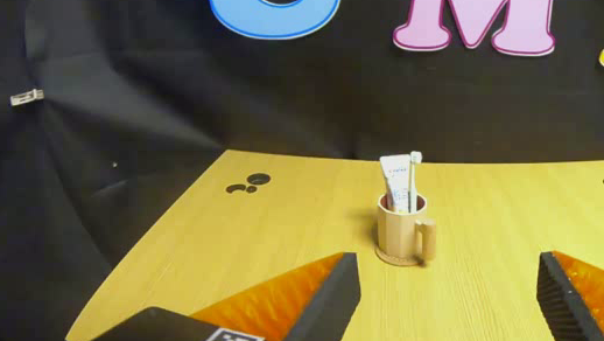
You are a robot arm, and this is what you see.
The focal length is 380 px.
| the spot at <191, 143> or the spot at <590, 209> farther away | The spot at <191, 143>. |
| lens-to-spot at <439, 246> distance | 59.5 centimeters. |
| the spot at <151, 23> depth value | 74.7 centimeters. |
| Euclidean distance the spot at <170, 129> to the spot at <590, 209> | 95.7 centimeters. |
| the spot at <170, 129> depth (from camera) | 87.8 centimeters. |
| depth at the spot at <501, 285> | 48.5 centimeters. |
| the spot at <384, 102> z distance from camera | 77.8 centimeters. |
